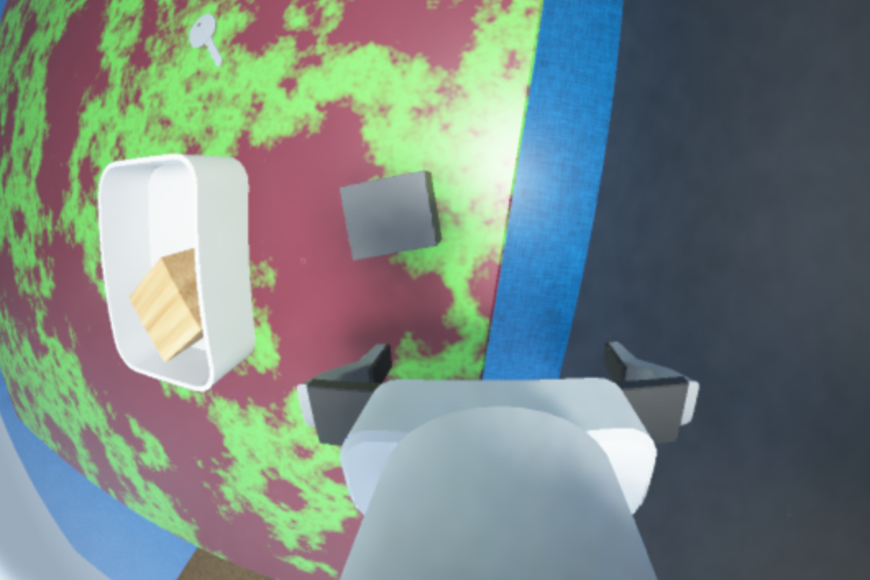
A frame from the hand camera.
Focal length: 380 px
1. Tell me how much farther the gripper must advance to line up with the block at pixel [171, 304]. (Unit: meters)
Looks like 0.022 metres.
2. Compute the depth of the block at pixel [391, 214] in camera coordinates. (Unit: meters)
That's 0.198 metres.
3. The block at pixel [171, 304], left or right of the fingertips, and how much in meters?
Approximately 0.203 metres left.
